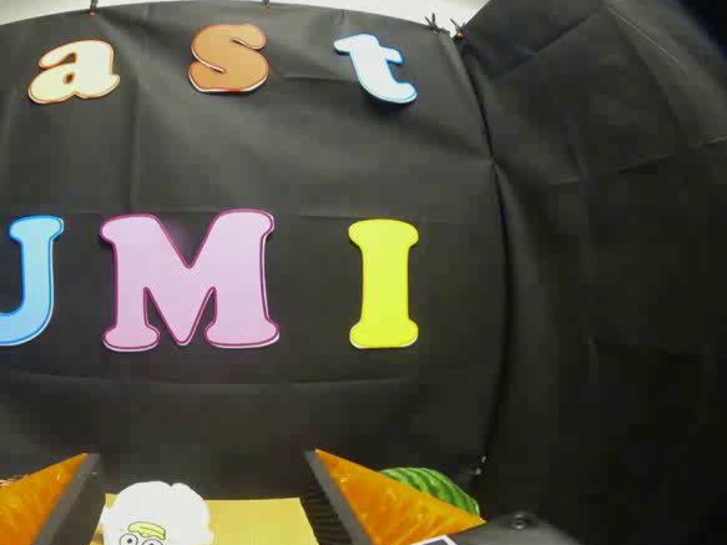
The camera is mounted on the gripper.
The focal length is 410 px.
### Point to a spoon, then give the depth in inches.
No spoon in view

### Locate a white plush toy with one point.
154,531

### Give the 3D distance separating the point at 104,65 and the point at 151,506. (Unit: inches)
41.4 in

